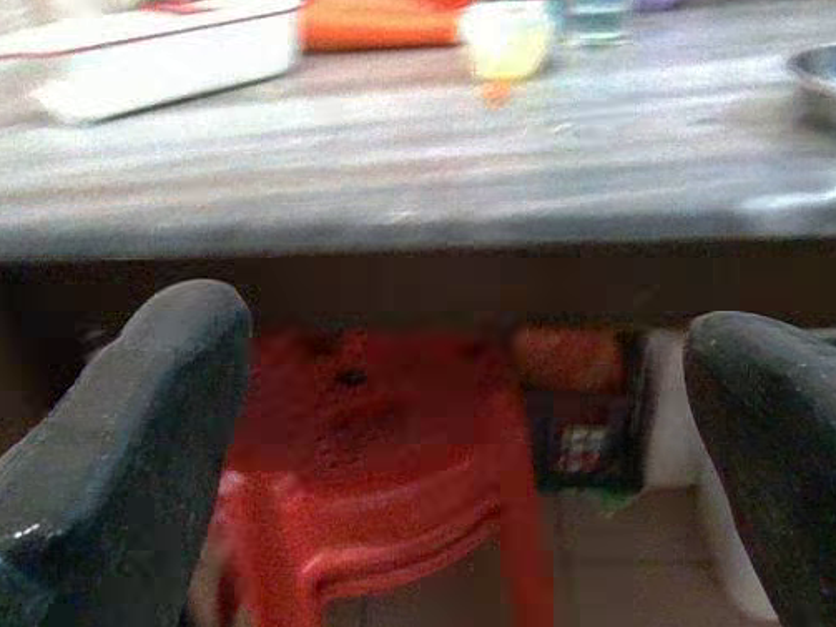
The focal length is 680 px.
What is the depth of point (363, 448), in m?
0.570
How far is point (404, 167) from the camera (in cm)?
37.9
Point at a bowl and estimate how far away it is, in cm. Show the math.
Location: (507, 34)
Edge pixels: (462, 40), (550, 40)
Apparent size = 550 - 462 = 88 px
Physical size: about 6.7 cm
Depth = focal length * physical size / apparent size = 680 * 6.7 / 88 = 51.8 cm
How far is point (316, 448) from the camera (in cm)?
57.1
